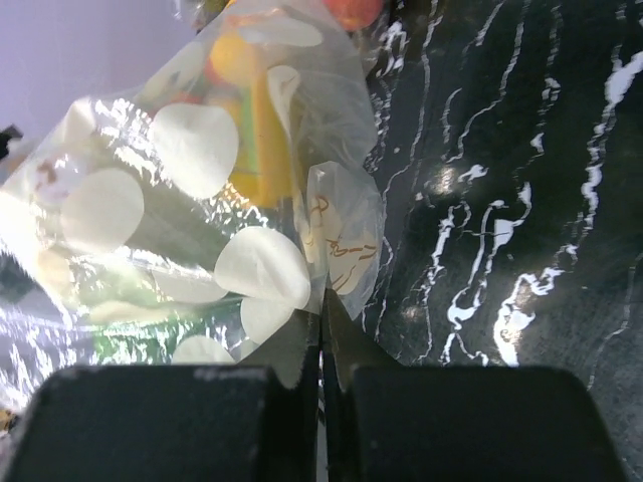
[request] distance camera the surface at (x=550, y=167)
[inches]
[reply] 9.7 in
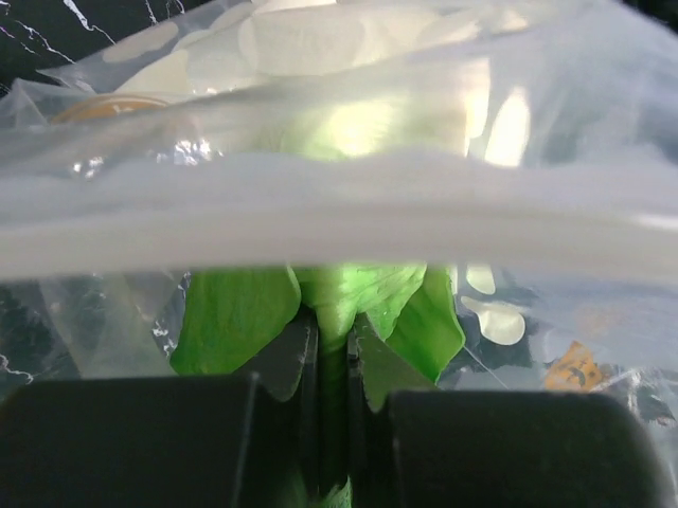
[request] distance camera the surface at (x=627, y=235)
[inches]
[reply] 5.4 in
